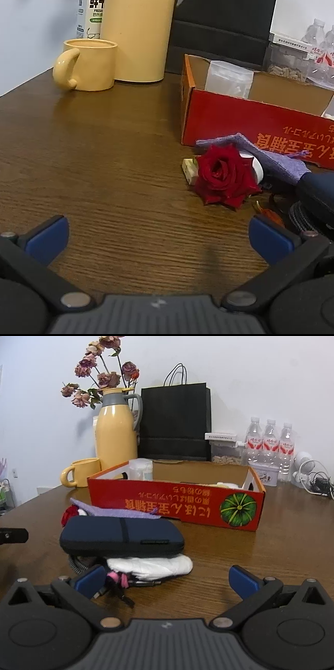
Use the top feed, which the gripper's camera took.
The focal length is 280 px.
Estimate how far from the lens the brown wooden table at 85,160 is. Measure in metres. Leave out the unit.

0.277

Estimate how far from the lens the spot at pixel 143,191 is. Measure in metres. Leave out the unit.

0.250

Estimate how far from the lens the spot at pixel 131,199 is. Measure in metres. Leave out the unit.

0.238

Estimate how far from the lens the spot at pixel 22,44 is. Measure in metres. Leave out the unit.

0.738

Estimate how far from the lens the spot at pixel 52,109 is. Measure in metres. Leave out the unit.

0.373

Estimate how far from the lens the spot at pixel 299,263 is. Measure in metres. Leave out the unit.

0.076

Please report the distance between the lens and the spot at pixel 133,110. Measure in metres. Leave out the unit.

0.408

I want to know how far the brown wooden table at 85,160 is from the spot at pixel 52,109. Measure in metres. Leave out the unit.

0.146

